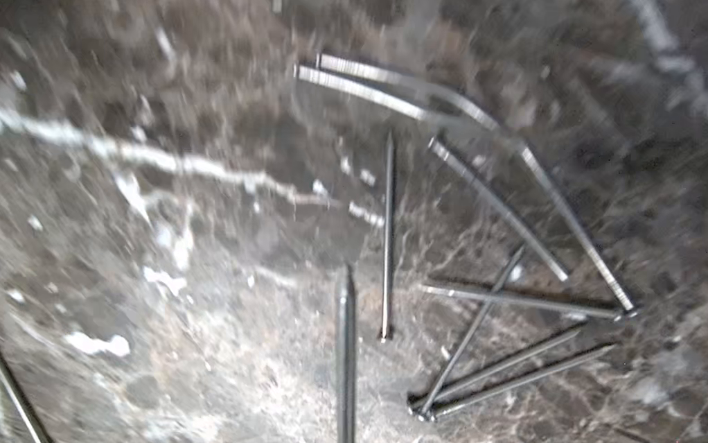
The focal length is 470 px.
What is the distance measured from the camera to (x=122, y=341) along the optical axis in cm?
20.0

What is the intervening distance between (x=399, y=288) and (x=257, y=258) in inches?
2.33

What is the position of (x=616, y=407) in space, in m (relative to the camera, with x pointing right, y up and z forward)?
(0.104, -0.069, 0.179)

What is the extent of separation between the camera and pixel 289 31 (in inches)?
7.30

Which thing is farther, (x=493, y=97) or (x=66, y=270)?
(x=66, y=270)

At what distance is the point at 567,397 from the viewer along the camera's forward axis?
0.18m

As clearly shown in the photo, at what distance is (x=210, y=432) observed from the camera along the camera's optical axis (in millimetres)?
198

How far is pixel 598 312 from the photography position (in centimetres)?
17.6

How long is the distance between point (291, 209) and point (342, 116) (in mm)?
38

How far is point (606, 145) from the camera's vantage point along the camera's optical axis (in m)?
0.17

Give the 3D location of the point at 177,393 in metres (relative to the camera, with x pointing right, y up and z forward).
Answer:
(-0.080, -0.072, 0.199)

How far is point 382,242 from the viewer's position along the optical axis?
0.609ft

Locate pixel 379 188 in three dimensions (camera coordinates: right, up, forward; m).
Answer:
(0.009, 0.010, 0.185)

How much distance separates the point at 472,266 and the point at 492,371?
41mm

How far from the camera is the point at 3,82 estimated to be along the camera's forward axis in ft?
0.65

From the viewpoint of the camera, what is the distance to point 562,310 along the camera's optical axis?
0.18 metres

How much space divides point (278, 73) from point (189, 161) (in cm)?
4.8

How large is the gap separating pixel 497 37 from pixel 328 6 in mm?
61

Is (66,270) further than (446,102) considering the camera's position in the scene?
Yes

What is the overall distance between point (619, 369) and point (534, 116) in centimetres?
9.6
